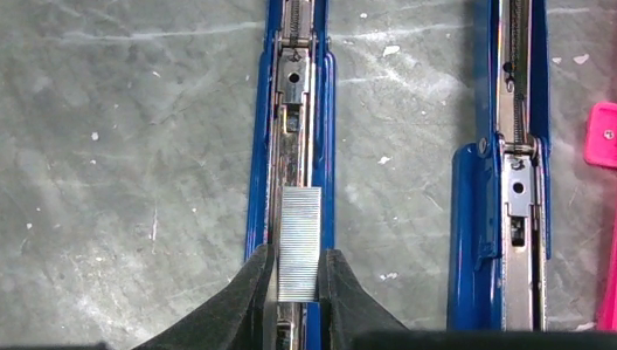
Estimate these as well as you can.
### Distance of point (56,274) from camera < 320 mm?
Yep.

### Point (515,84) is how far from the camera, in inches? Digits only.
7.4

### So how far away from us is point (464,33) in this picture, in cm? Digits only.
22.1

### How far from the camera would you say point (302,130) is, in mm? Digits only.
186

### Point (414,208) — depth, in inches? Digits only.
8.1

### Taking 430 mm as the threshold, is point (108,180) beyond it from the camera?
Nope.

